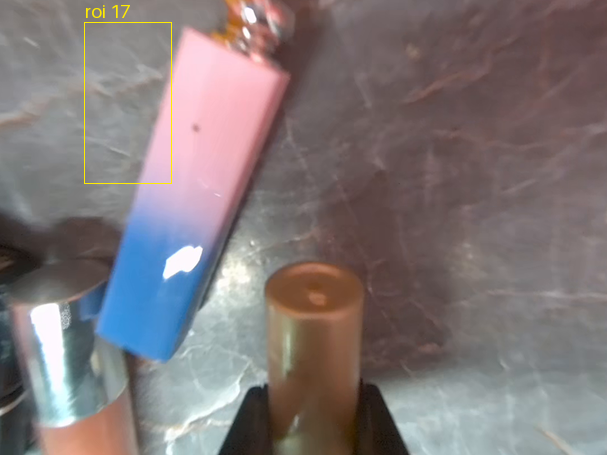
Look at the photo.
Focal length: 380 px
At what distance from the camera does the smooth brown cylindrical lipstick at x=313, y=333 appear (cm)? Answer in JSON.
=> {"estimate_cm": 7.3}
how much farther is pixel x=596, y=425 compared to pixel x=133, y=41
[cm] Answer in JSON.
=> {"estimate_cm": 2.3}
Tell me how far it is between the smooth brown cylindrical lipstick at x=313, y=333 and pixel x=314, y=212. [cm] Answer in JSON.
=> {"estimate_cm": 3.4}
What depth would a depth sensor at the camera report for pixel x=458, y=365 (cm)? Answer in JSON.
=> {"estimate_cm": 10.9}
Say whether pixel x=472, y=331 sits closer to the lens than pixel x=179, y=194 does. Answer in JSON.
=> {"estimate": false}
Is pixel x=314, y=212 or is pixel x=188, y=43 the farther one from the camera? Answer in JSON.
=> {"estimate": "pixel x=314, y=212"}
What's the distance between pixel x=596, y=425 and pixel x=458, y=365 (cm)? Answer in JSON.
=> {"estimate_cm": 4.4}
